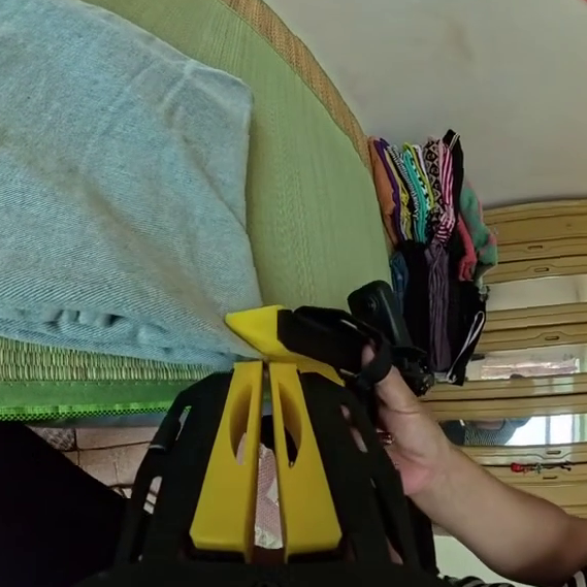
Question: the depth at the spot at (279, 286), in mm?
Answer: Approximately 369 millimeters.

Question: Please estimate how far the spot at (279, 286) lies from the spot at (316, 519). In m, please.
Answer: Straight line: 0.322 meters.

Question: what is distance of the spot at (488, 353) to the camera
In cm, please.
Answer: 154.6 centimeters from the camera.

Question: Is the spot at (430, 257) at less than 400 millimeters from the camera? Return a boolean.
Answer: False

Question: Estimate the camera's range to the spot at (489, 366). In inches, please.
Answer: 59.9 inches.

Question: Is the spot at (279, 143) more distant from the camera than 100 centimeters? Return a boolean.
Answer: False

